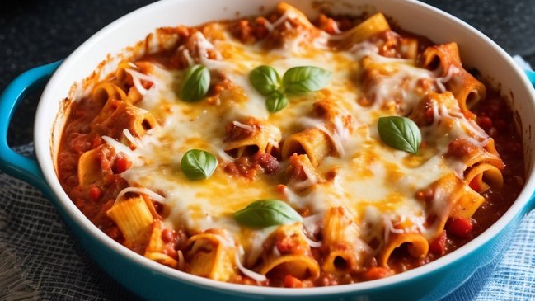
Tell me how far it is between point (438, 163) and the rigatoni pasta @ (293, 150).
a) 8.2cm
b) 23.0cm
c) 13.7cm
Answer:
a)
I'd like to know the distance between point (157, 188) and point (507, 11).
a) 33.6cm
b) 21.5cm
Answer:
a)
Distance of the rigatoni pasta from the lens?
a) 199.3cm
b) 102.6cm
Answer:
b)
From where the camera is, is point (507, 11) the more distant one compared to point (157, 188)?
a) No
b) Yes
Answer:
b)
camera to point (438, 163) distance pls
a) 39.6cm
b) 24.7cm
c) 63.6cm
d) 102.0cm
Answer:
d)
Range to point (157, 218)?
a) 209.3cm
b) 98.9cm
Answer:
b)
